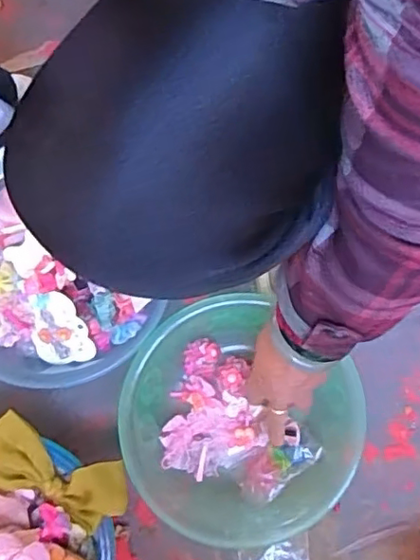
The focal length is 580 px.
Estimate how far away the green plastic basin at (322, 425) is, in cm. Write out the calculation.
Opposite edges: (242, 292), (242, 549)
Physical span: about 26.5 cm
Span in the image = 549 - 292 = 257 px
Depth = focal length * physical span / span in the image = 580 * 26.5 / 257 = 59.8 cm
